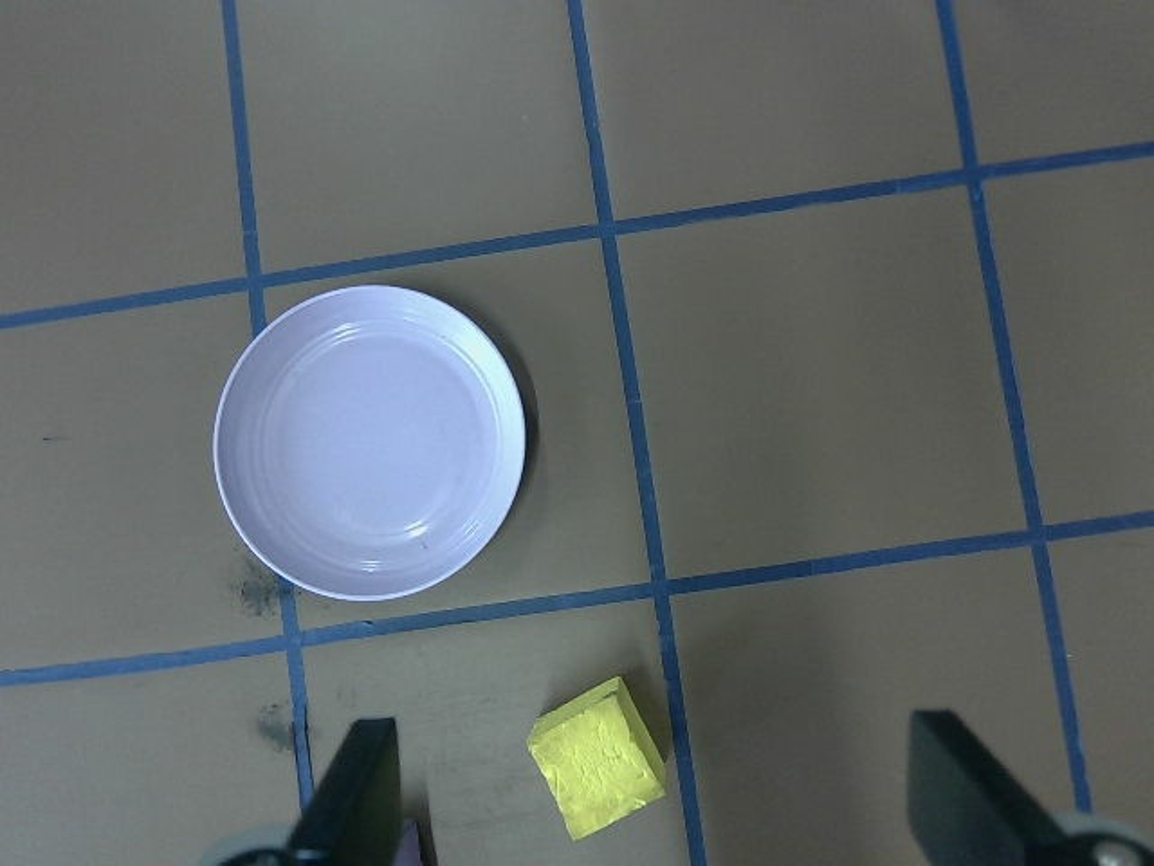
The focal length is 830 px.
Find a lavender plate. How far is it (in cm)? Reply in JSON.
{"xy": [368, 441], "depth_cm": 54.7}
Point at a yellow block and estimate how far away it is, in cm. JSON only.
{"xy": [599, 756], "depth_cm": 46.9}
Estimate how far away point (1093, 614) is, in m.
0.522
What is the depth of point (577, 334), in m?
0.552
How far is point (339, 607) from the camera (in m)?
0.541
